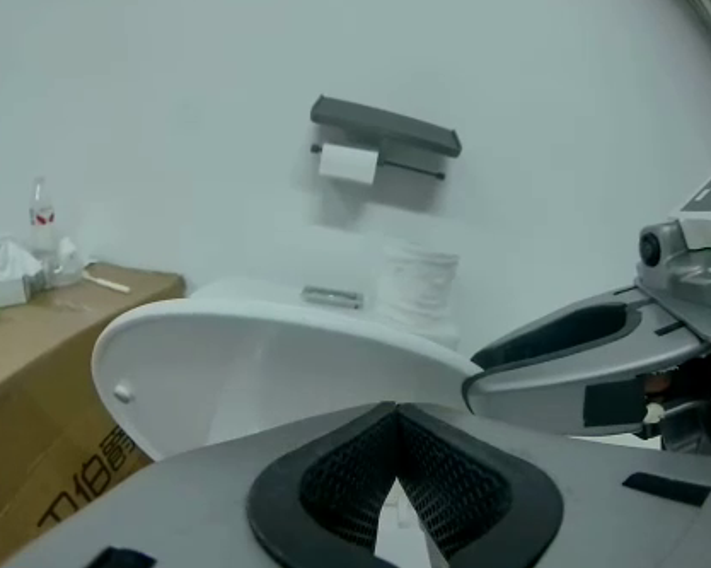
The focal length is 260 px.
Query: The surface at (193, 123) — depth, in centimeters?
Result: 48.1 cm
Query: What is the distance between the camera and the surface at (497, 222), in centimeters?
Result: 54.5 cm
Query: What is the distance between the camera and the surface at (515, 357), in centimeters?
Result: 12.9 cm
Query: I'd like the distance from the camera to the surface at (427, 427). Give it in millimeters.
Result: 83 mm
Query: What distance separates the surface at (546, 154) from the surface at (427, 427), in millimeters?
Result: 705 mm
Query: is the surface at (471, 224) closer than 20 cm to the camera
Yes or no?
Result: No
